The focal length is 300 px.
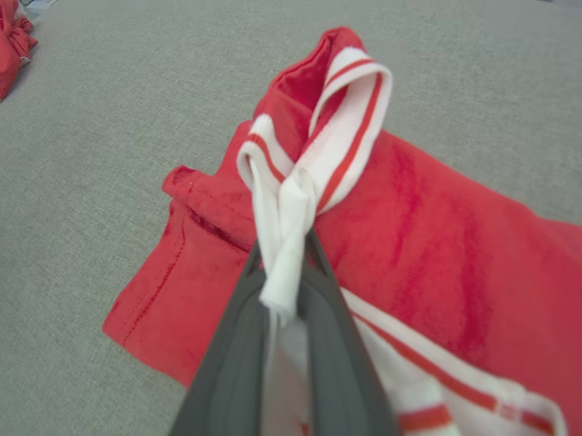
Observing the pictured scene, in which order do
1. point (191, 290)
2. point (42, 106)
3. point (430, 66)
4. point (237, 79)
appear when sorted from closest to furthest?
point (191, 290), point (430, 66), point (237, 79), point (42, 106)

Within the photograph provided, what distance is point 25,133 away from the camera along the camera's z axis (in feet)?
0.861

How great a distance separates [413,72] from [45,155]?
0.295 meters

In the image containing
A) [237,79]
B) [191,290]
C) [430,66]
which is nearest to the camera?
[191,290]

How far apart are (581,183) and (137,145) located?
0.904 ft

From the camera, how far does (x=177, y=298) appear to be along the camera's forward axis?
14.8 cm

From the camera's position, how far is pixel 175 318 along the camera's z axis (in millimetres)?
146

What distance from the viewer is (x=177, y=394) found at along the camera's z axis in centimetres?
14.9

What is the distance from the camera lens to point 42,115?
26.8 centimetres

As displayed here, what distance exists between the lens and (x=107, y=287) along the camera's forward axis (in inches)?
7.06

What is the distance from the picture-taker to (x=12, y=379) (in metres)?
0.176

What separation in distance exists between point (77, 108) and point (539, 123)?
0.347 metres

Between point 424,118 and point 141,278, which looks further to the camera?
point 424,118

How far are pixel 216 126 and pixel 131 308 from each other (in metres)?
0.130

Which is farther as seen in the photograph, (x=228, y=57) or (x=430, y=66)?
(x=228, y=57)

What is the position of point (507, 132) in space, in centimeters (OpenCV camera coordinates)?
(12.4, -4.9, 16.7)

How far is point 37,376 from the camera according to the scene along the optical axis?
0.172 meters

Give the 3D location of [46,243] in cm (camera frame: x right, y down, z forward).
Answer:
(-17.2, 1.8, 20.5)

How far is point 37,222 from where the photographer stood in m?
0.214

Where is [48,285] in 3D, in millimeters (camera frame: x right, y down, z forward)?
(-160, 45, 192)

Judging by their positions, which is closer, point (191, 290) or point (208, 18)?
point (191, 290)

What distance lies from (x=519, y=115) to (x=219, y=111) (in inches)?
7.64

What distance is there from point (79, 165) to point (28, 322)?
0.381 feet
